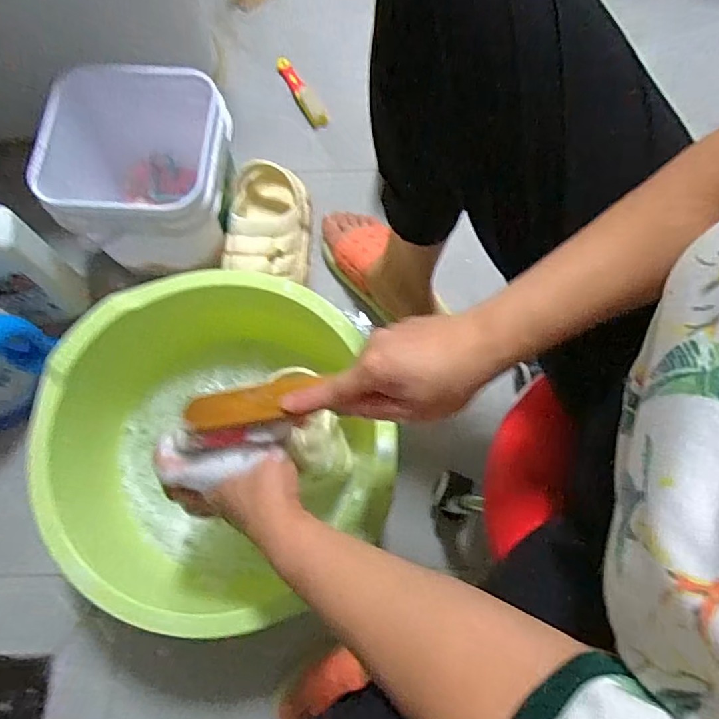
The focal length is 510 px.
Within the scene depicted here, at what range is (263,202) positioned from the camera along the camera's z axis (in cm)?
76.8

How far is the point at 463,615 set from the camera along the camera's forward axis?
277mm

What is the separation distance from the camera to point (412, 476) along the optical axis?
2.273ft

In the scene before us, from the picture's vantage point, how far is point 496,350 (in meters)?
0.328

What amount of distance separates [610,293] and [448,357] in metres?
0.106

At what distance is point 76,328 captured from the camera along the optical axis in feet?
1.841

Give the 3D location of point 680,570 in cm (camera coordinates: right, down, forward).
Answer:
(11.9, 7.8, 18.7)

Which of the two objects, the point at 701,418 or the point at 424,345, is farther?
the point at 424,345

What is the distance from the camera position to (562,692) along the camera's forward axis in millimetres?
219

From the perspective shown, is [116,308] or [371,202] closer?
[116,308]

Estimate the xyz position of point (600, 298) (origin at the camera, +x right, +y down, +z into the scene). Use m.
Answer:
(0.149, -0.038, 0.312)

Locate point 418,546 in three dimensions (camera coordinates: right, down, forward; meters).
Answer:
(0.077, 0.243, 0.660)

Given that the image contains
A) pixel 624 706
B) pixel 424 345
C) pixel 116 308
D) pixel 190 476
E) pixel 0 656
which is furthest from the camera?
pixel 0 656

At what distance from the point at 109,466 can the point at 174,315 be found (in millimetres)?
188

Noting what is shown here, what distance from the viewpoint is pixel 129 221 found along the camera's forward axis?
1.957 ft

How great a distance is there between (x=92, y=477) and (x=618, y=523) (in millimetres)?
515

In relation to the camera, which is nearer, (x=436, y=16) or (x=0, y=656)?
(x=436, y=16)

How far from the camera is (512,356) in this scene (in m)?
0.327

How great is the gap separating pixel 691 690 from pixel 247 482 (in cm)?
30.5

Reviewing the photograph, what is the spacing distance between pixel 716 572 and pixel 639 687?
6.5 centimetres

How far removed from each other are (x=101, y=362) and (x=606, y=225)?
1.706 ft

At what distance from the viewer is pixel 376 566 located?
0.325 m

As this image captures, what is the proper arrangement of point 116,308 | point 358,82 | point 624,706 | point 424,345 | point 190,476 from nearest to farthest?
point 624,706 → point 424,345 → point 190,476 → point 116,308 → point 358,82
